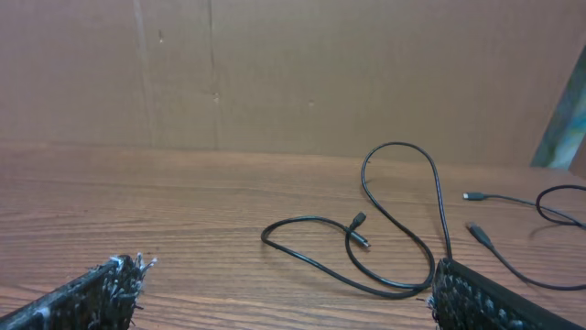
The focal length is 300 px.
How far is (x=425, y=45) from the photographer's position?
1.782 ft

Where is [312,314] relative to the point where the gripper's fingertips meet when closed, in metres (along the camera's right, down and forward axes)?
(0.022, 0.113, 0.194)

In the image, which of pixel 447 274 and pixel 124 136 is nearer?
pixel 447 274

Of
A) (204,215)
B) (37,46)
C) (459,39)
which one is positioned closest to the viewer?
(204,215)

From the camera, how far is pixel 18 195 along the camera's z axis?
1.519 feet

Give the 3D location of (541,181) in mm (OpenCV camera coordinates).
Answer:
(473, 35, 554)

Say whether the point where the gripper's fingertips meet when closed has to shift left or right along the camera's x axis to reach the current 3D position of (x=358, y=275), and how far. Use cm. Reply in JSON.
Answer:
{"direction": "right", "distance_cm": 7.7}

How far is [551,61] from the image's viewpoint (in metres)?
0.544

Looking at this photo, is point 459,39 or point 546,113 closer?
point 459,39

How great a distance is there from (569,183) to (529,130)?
120 millimetres

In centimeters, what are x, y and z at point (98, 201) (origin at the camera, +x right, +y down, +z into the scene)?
(-29.7, 5.8, 45.6)

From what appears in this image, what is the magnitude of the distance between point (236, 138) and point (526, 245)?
517mm

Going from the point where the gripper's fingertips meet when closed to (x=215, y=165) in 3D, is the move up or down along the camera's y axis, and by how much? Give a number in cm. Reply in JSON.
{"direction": "up", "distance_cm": 3.1}

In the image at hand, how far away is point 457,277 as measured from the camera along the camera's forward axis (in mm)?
82

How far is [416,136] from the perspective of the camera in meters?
0.612

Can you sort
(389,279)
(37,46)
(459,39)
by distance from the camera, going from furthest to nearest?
(37,46), (459,39), (389,279)

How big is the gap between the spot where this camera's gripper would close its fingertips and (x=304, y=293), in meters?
0.240

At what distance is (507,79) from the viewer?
1.838 ft

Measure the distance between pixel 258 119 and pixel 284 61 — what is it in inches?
4.96

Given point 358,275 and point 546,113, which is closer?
point 358,275

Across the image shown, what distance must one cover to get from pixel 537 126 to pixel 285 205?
54.1 centimetres

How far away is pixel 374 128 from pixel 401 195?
0.171 metres

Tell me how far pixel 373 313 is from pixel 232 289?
14.6cm

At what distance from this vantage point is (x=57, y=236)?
1.244 ft

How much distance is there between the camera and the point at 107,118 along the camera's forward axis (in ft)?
2.070

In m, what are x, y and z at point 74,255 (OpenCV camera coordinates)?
(-0.257, 0.109, 0.350)

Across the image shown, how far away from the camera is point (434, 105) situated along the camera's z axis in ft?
1.922
